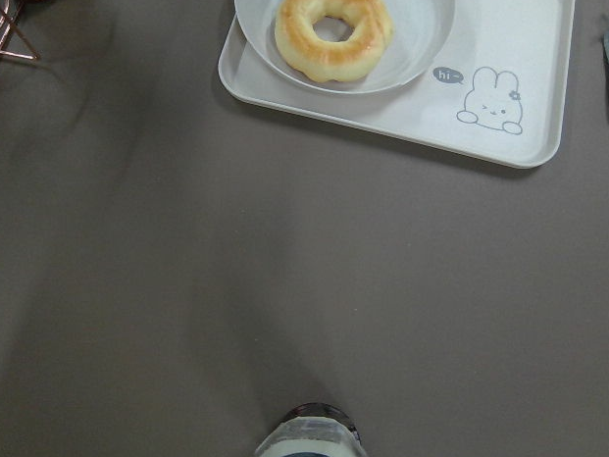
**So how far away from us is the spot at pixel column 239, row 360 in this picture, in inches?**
13.7 in

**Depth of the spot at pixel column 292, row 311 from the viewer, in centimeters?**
35.9 cm

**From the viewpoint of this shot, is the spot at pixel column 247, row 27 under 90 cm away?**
yes

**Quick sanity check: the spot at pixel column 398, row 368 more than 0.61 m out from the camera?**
no

